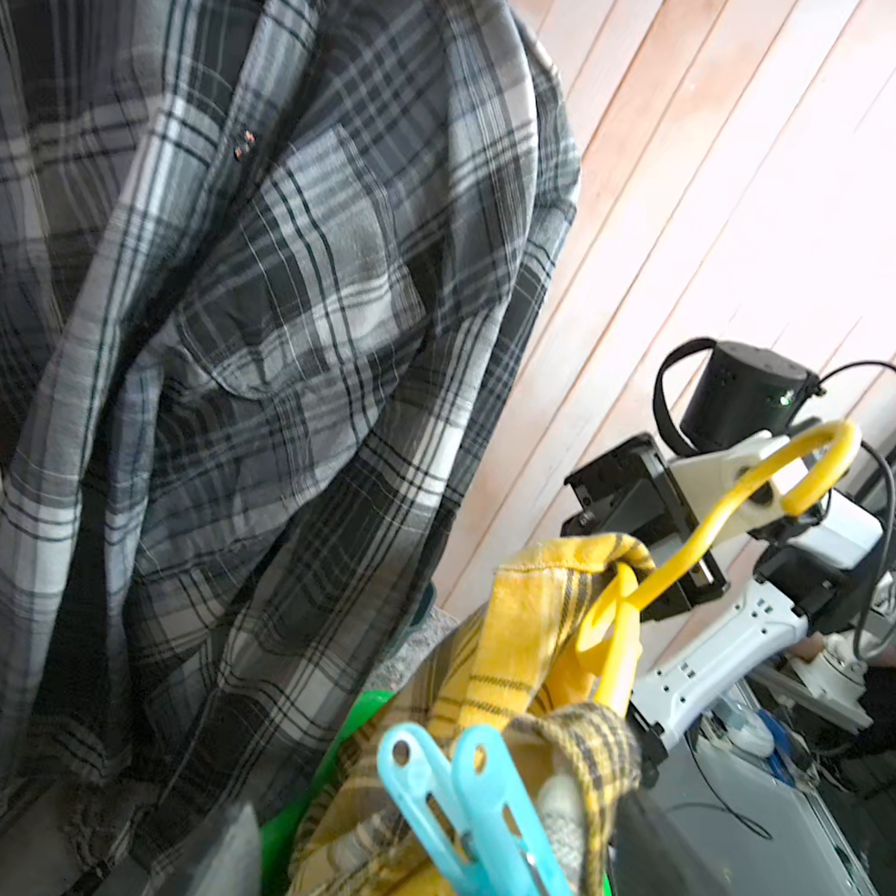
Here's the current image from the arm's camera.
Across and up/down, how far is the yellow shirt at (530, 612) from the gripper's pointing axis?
4.0 cm to the right; 7.1 cm down
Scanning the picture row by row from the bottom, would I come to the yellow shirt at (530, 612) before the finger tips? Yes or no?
No
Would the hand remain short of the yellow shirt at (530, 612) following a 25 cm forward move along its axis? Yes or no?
No
